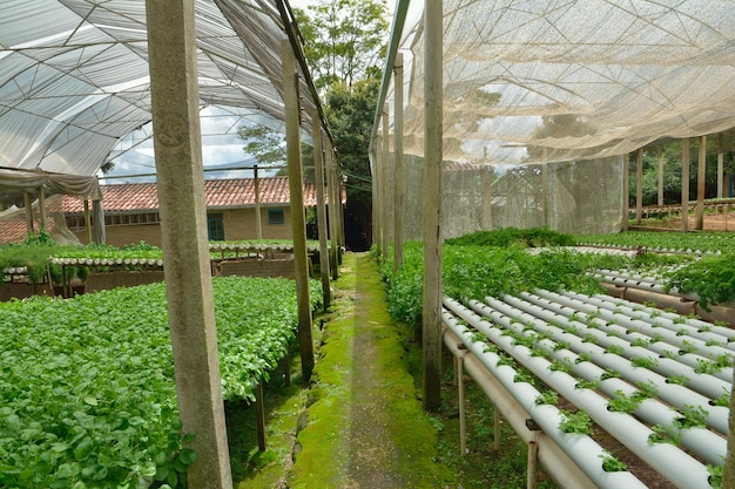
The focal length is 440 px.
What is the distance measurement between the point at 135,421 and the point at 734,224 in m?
19.9

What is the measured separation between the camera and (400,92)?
762 centimetres

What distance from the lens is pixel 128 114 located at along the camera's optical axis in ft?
62.1

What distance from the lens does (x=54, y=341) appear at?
3803 millimetres

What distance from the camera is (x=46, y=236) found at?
15.0 metres

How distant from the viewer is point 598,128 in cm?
1120

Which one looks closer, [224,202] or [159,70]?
[159,70]

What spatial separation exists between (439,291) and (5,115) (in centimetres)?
1629

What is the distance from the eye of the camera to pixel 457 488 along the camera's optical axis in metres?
3.18

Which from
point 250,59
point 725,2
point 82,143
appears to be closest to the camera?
point 725,2

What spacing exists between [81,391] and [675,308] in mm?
5404

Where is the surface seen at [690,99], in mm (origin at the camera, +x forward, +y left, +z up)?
(8641, -6321, 2845)

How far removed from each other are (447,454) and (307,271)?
8.50 feet

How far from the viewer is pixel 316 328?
7.52m

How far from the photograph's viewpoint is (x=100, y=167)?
21.6 m

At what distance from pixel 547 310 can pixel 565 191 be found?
1537 centimetres

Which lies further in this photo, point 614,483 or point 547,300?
point 547,300

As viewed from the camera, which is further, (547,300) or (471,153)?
(471,153)

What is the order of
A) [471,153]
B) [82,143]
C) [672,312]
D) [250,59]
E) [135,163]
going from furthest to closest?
1. [135,163]
2. [82,143]
3. [471,153]
4. [250,59]
5. [672,312]

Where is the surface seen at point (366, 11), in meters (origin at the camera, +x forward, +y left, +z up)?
(26.88, 0.04, 14.20)

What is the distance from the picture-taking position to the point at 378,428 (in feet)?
13.2

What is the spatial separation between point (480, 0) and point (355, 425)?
537cm

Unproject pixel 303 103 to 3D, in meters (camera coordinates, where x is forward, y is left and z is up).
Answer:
(8.37, 1.21, 2.67)
